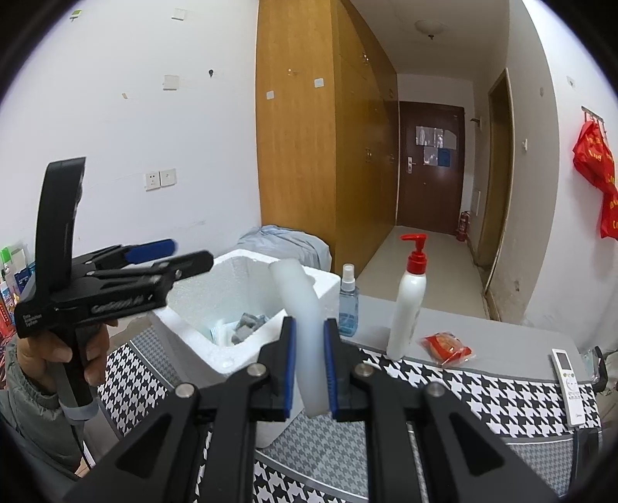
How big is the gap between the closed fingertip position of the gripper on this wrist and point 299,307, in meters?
0.014

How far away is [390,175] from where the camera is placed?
2830 millimetres

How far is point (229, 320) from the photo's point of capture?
0.342 metres

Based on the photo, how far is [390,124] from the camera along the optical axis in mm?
2504

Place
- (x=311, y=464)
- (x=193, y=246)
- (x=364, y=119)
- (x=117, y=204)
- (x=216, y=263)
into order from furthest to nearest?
(x=364, y=119) > (x=193, y=246) > (x=117, y=204) > (x=216, y=263) > (x=311, y=464)

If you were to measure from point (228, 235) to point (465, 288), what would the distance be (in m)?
2.080

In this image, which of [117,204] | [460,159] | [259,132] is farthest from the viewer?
[460,159]

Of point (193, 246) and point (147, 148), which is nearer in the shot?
point (147, 148)

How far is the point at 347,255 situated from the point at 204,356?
5.395 ft

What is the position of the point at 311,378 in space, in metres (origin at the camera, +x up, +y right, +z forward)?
(-0.059, 0.001, 0.112)

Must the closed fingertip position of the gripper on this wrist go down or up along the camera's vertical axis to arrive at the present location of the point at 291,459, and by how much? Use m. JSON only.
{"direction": "down", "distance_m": 0.190}

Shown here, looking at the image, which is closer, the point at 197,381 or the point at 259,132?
the point at 197,381

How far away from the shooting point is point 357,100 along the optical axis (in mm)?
1422

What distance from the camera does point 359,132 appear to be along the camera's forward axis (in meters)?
1.560

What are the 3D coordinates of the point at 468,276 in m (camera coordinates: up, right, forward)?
(-0.139, 1.672, 2.076)

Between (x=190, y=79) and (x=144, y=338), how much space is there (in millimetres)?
1284

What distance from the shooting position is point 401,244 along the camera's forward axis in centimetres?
290.2

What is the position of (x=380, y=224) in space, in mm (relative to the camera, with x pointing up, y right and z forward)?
(450, 828, 2659)

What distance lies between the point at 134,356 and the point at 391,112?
3331 millimetres

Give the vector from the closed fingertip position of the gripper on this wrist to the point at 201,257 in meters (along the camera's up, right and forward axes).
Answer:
(0.041, -0.086, 0.044)

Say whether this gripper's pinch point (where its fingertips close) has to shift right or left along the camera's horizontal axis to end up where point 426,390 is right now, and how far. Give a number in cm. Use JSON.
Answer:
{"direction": "right", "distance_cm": 3.8}

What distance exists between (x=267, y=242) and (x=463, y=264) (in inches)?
87.46

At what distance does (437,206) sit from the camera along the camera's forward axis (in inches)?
127.20

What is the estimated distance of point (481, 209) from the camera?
2.270m

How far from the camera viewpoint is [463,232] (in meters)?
2.966

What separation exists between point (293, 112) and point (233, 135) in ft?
1.312

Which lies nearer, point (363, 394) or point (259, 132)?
point (363, 394)
